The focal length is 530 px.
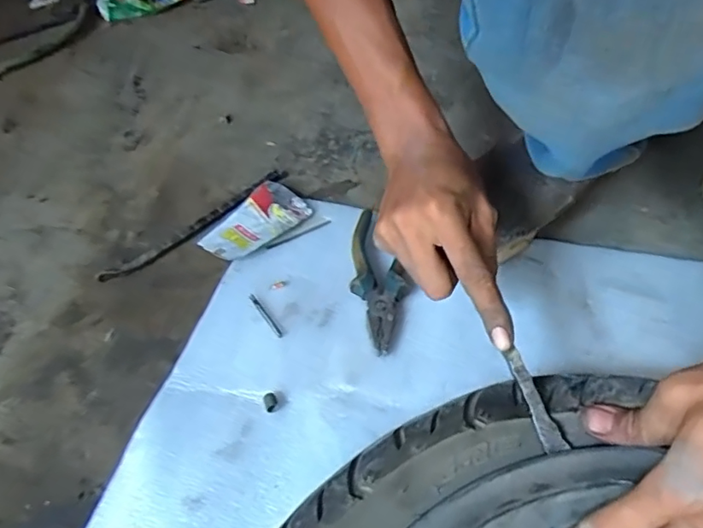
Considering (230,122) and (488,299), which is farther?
(230,122)

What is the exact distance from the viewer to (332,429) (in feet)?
1.32

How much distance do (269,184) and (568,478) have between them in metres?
0.40

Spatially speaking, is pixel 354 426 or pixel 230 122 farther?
pixel 230 122

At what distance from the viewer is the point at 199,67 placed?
0.75m

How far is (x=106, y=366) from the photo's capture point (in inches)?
17.41

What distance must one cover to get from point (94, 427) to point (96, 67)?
0.54m

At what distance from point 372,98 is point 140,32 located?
21.39 inches

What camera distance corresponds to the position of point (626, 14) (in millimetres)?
147

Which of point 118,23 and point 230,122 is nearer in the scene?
point 230,122

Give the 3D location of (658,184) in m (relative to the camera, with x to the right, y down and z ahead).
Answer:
(0.321, -0.084, 0.559)

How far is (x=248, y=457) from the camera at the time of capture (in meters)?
0.39

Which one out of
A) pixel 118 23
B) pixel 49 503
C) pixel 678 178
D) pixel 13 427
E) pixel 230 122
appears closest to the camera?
pixel 49 503

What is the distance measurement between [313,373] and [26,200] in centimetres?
39.8

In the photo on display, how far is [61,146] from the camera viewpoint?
0.64 m

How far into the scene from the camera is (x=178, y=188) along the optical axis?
58.7cm

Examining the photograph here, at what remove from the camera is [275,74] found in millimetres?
727

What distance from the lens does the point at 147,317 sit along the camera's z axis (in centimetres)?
47.4

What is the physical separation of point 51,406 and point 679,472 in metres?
0.43

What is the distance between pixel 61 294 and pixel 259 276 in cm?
18.3

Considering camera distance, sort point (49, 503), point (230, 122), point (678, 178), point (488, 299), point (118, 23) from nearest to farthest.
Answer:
point (488, 299)
point (49, 503)
point (678, 178)
point (230, 122)
point (118, 23)

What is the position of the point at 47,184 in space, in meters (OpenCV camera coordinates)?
(-0.343, -0.090, 0.606)

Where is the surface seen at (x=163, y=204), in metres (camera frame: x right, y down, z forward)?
(-0.201, -0.063, 0.572)
